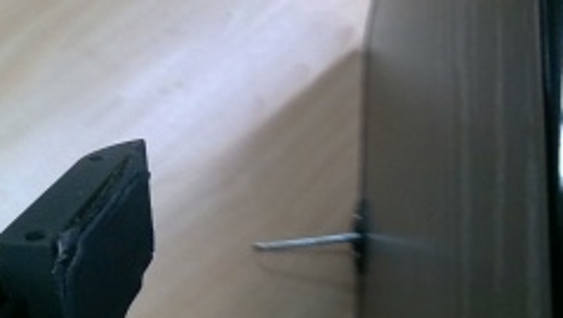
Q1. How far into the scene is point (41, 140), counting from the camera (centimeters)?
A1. 32.4 cm

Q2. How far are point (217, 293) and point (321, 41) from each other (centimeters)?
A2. 19.5 cm

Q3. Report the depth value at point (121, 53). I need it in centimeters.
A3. 34.5 cm

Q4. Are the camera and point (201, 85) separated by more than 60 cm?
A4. no

